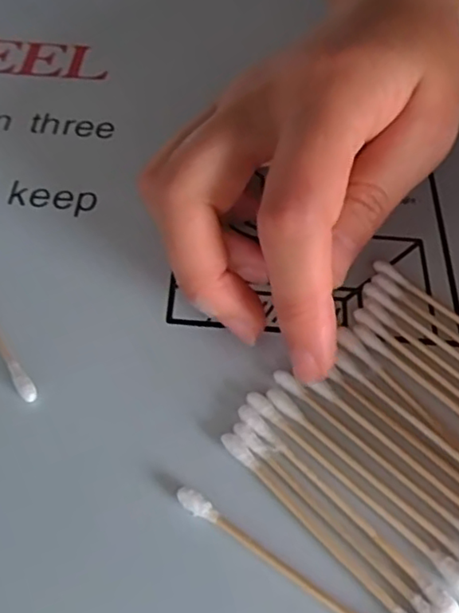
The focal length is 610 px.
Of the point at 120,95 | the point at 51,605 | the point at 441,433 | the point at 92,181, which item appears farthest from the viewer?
the point at 120,95

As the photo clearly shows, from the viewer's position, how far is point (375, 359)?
0.182 metres

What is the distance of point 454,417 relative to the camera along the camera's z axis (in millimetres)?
175

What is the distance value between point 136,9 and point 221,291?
0.188 metres

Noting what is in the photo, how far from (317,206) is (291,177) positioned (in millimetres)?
10

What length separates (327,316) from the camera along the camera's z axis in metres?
0.160

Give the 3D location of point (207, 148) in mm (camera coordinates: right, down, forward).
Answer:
(-6, -43, 166)

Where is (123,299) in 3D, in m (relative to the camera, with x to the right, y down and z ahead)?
(-0.033, -0.002, 0.193)

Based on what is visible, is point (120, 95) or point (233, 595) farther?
point (120, 95)

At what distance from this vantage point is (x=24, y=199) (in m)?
0.215

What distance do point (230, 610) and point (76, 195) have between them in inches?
5.55

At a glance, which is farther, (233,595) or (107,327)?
(107,327)

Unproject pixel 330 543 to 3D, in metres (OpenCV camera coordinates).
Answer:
(0.025, 0.059, 0.157)

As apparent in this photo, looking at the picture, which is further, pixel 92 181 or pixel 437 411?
pixel 92 181

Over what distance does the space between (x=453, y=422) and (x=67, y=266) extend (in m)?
0.126

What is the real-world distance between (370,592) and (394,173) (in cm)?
11.2

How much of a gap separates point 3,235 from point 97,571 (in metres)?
0.112

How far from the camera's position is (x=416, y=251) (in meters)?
0.207

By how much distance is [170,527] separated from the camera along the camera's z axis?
0.160m

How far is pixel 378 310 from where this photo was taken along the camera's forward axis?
19.1 centimetres

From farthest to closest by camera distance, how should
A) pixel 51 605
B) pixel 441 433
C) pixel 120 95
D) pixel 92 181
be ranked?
pixel 120 95 → pixel 92 181 → pixel 441 433 → pixel 51 605

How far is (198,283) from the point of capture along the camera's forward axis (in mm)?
168

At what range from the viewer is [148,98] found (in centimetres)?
25.0
